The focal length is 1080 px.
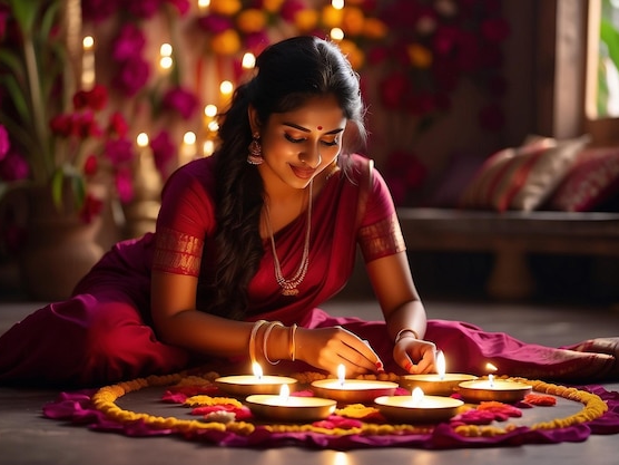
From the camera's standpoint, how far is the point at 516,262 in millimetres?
5708

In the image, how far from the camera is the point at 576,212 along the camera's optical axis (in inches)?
208

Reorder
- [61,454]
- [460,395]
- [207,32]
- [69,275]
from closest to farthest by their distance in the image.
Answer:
[61,454] < [460,395] < [69,275] < [207,32]

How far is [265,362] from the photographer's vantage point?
2.71 m

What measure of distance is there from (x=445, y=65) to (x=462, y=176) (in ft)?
2.35

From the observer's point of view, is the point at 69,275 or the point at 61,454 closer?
the point at 61,454

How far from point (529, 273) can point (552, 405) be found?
332 centimetres

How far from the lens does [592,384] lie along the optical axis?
2.78 meters

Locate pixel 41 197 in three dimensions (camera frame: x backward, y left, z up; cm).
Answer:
(-519, 129, 17)

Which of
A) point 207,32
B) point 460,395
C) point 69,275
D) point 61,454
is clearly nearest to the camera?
point 61,454

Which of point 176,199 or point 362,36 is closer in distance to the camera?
point 176,199

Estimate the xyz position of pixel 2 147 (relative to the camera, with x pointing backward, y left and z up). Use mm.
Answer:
(-4050, 1151, 318)

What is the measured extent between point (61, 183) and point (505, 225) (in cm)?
218

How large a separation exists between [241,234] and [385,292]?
1.37ft

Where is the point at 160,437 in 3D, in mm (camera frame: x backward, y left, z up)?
(-2087, 287, -396)

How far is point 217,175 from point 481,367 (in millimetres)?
843

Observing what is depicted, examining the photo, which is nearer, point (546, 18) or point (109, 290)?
point (109, 290)

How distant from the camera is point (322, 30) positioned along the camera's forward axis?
6286mm

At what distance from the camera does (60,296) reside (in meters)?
5.07

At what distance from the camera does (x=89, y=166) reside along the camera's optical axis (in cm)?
514

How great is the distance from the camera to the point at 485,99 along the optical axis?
6622mm

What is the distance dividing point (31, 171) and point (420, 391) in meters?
3.78

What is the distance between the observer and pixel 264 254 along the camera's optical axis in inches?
110
